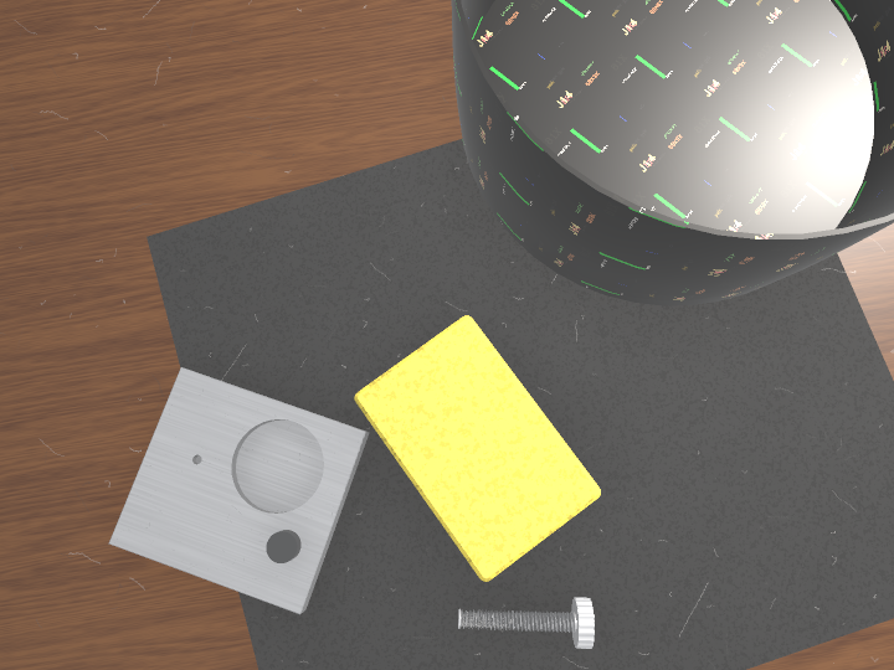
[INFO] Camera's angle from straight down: 10 deg
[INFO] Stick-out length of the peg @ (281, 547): 0.01 metres
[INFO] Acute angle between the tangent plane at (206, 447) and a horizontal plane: 0 deg
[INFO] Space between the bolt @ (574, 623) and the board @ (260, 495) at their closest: 0.08 metres
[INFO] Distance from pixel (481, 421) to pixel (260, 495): 0.12 metres
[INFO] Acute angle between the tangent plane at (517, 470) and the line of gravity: 90 deg
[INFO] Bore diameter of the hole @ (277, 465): 0.05 metres
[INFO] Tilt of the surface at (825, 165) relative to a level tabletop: 0 deg
